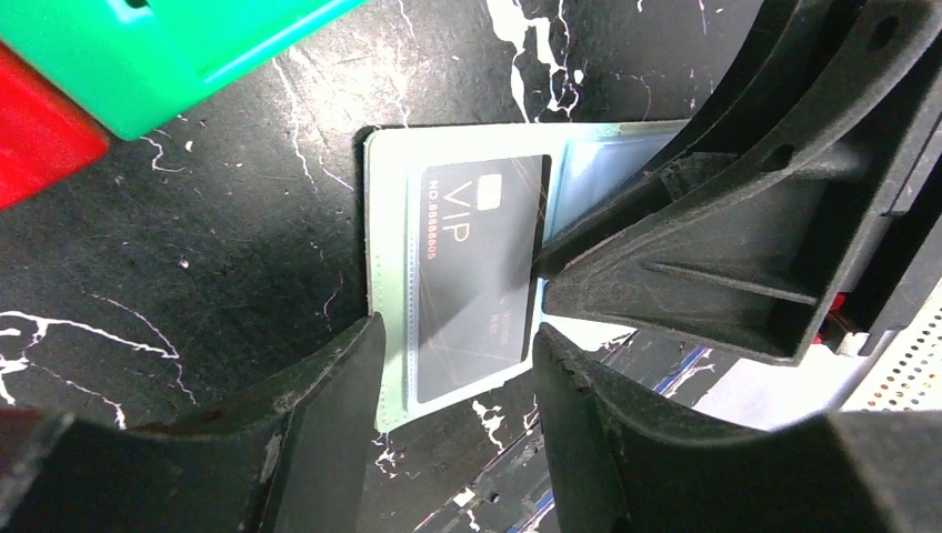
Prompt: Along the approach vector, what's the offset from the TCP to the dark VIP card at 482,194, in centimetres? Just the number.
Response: 3.6

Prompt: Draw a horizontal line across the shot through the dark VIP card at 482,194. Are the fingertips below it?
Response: yes

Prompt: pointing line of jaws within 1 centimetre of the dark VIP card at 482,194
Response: no

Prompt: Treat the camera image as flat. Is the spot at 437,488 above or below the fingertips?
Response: below

